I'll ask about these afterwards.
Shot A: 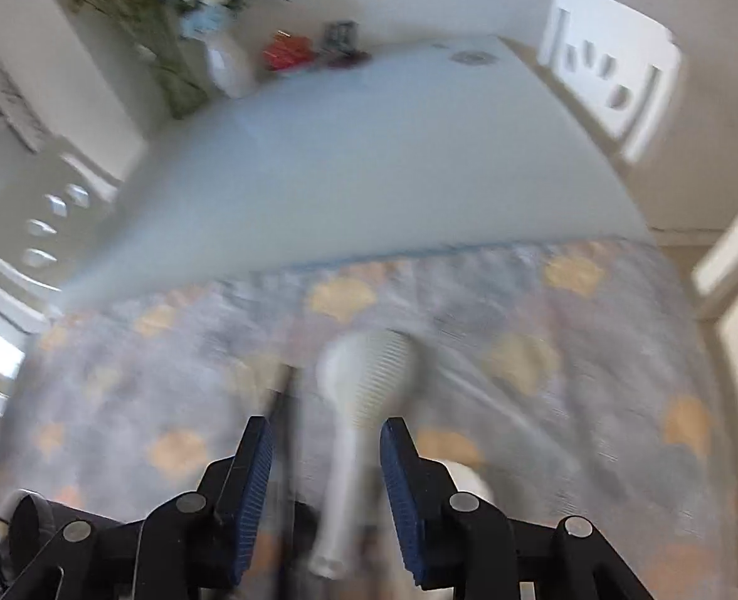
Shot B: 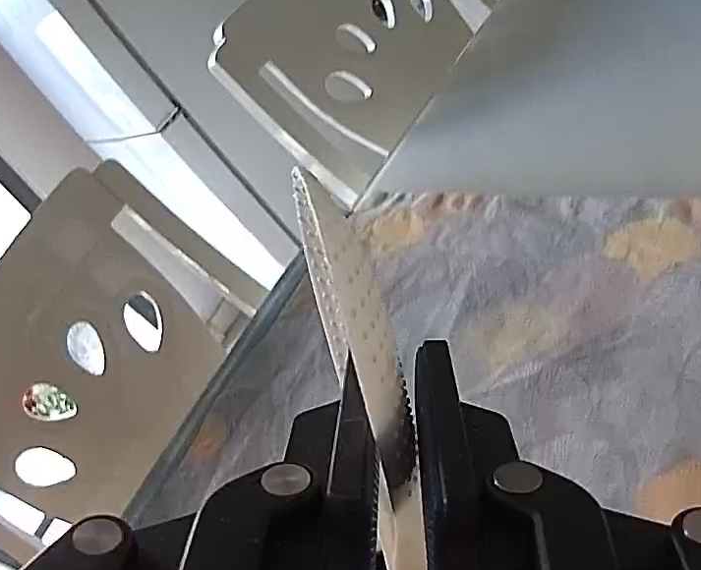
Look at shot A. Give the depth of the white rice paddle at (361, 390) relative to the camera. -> About 262 mm from the camera.
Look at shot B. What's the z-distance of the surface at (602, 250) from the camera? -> Approximately 328 mm.
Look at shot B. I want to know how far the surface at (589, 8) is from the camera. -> I'd say 520 mm.
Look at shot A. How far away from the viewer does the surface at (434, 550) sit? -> About 60 mm from the camera.
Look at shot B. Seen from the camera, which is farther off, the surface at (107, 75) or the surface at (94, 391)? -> It's the surface at (107, 75).
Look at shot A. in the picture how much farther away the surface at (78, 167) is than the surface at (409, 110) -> Estimated 116 mm.
